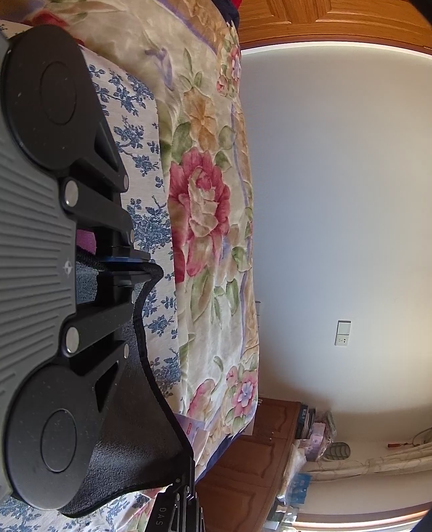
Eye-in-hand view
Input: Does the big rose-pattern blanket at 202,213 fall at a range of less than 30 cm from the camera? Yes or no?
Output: no
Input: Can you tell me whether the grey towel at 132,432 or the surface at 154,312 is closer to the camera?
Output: the grey towel at 132,432
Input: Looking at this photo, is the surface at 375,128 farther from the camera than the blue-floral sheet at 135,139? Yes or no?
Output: yes
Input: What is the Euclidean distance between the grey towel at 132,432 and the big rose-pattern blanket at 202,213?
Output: about 41.8 cm
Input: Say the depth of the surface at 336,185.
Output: about 121.5 cm
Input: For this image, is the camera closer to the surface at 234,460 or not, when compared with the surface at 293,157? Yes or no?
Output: yes
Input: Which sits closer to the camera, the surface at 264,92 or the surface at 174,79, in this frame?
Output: the surface at 174,79
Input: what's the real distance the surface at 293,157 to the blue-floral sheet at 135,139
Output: about 128.4 cm
